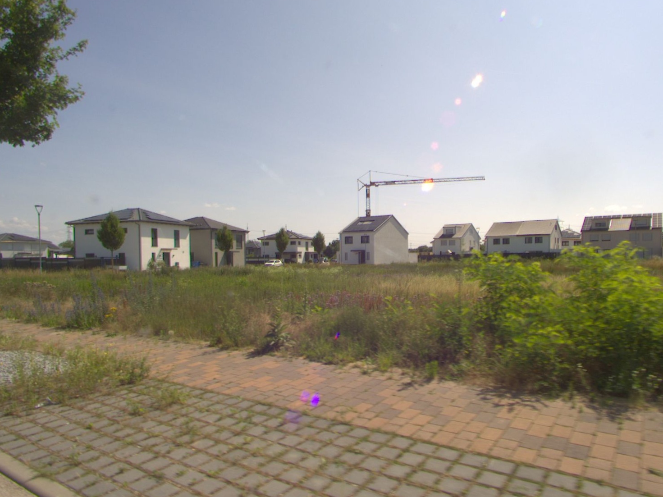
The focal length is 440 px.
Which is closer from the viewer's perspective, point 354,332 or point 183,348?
point 354,332

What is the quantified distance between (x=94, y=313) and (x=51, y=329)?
2.75 ft

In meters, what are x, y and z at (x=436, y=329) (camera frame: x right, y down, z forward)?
(1.57, 1.16, 6.48)

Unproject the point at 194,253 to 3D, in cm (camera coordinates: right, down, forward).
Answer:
(-2128, 72, 7120)

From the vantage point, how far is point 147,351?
7.33m

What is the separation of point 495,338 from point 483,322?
0.26 metres

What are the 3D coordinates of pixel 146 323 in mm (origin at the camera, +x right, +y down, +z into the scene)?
(-3654, 1433, 9066)

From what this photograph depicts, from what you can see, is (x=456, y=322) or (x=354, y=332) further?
(x=354, y=332)

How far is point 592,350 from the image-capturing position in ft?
17.7

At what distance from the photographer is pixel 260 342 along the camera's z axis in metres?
7.30

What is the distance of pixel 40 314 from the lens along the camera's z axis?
11.3 m

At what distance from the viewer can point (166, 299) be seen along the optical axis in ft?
32.6

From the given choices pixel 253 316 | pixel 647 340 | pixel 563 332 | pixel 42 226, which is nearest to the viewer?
pixel 647 340

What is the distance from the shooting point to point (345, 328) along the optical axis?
677cm

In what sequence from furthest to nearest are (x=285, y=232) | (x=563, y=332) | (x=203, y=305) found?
(x=285, y=232) → (x=203, y=305) → (x=563, y=332)

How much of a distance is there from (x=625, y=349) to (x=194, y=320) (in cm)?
719

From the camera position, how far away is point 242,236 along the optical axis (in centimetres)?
7852

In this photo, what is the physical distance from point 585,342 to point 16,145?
8147 mm

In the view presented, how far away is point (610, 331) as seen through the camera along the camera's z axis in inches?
186

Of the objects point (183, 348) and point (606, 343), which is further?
point (183, 348)

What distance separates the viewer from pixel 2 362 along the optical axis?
6.35 metres

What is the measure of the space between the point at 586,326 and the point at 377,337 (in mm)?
2785

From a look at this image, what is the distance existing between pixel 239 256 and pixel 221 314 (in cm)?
7023
